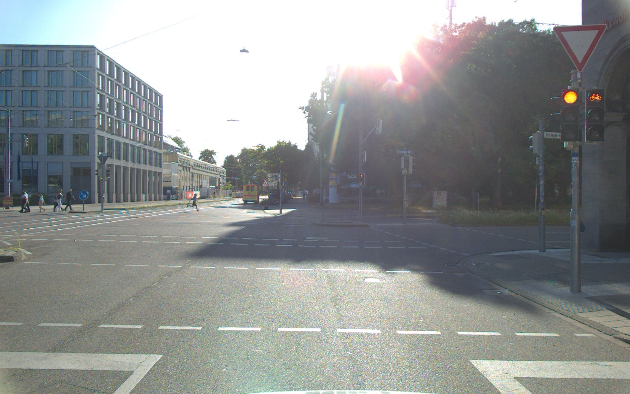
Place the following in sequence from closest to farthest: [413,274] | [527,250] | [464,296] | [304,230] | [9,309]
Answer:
[9,309]
[464,296]
[413,274]
[527,250]
[304,230]

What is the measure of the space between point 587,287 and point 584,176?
647cm

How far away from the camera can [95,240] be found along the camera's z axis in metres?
16.3

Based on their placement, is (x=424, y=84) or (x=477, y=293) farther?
(x=424, y=84)

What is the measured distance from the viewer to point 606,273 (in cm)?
1009

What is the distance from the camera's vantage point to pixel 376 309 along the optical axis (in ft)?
24.4

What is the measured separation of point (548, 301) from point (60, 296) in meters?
7.35

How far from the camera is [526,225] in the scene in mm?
23977

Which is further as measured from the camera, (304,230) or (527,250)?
(304,230)

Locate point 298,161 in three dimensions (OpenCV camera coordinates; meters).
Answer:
(-3.11, -4.48, 76.93)

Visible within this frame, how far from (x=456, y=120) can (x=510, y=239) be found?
24.9m

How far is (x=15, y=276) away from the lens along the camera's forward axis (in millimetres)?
9455

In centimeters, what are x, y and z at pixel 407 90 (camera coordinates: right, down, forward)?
(720, -816, 4397)

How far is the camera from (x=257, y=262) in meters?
12.3

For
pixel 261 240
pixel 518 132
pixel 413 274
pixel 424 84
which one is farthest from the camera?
pixel 518 132

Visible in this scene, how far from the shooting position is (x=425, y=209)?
45.9 m

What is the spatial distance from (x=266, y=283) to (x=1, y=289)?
4193 mm

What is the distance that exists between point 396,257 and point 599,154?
5.87 meters

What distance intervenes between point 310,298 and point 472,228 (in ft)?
53.3

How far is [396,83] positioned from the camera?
4587 centimetres

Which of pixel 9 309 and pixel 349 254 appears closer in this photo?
pixel 9 309

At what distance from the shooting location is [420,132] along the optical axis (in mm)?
42777

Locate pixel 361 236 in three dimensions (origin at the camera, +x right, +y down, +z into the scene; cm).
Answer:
(155, 151, 1972)
